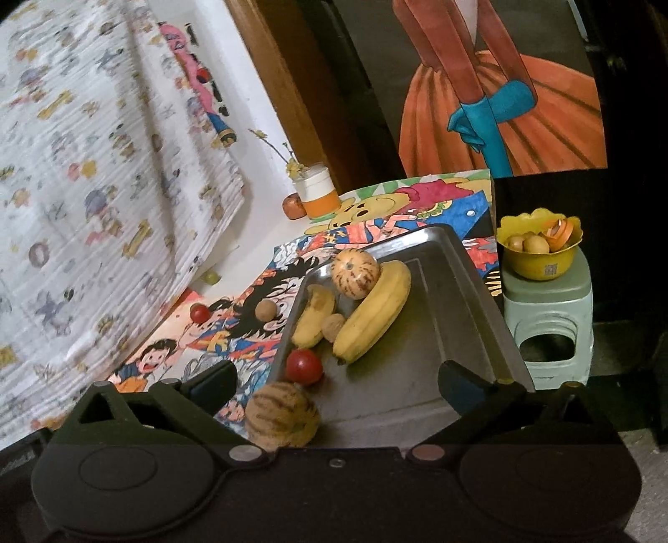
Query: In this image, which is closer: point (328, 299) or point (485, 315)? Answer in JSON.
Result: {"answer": "point (485, 315)"}
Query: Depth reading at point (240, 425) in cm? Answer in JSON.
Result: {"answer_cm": 23.8}
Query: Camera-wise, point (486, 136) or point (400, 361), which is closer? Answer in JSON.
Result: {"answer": "point (400, 361)"}
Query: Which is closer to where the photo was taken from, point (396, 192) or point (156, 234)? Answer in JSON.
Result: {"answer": "point (156, 234)"}
